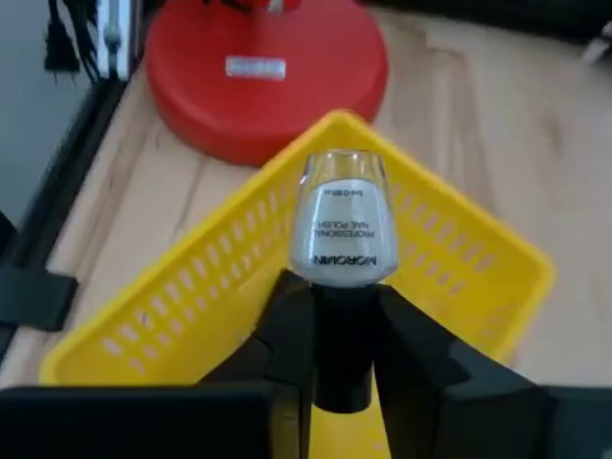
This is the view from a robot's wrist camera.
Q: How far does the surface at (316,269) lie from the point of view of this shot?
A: roughly 8.2 centimetres
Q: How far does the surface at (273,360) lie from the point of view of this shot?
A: roughly 6.6 centimetres
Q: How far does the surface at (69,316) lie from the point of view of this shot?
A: roughly 18.7 centimetres
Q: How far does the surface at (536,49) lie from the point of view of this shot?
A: roughly 30.1 centimetres
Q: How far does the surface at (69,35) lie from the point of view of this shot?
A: roughly 27.8 centimetres
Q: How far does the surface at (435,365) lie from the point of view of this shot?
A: roughly 6.5 centimetres
